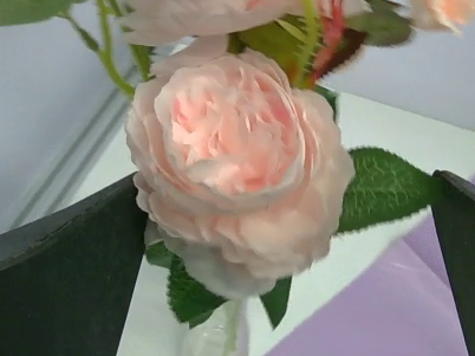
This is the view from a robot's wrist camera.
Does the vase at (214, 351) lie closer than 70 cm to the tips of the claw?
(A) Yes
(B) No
(A) Yes

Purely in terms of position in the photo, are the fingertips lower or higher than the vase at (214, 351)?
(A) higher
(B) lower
(A) higher

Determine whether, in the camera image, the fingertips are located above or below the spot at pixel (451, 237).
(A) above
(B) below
(A) above

